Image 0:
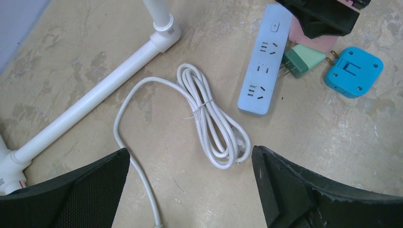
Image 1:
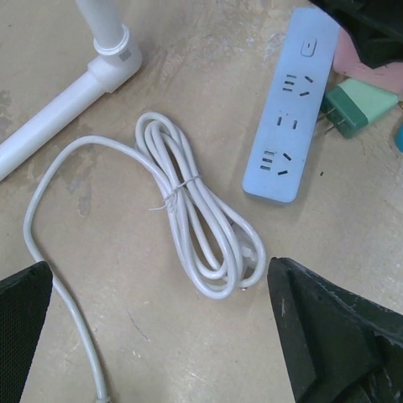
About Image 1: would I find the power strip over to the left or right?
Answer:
Right
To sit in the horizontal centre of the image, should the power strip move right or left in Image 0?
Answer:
Left
